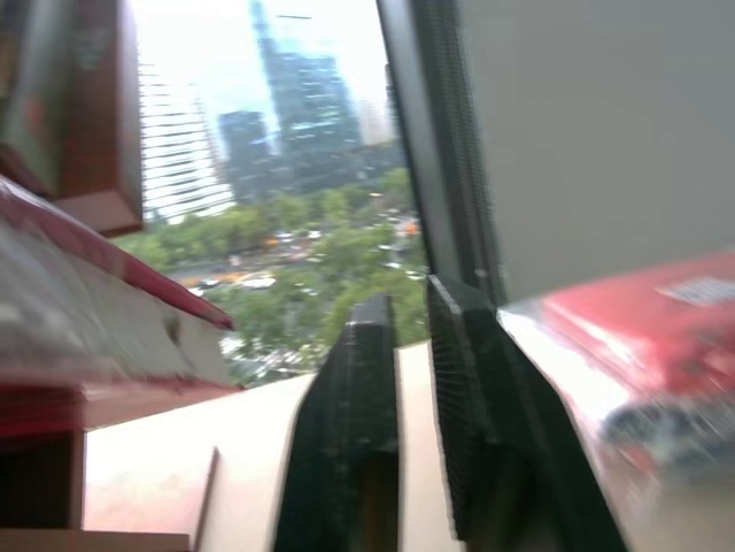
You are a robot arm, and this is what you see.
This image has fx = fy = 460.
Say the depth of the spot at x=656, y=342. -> 0.260 m
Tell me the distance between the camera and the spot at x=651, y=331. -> 0.268 m
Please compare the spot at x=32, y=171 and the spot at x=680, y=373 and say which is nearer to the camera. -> The spot at x=32, y=171
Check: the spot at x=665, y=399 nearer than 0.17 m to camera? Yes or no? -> No
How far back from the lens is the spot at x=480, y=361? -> 0.067 m
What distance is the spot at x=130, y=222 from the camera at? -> 0.162 m
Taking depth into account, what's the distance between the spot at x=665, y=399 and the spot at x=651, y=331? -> 0.049 m
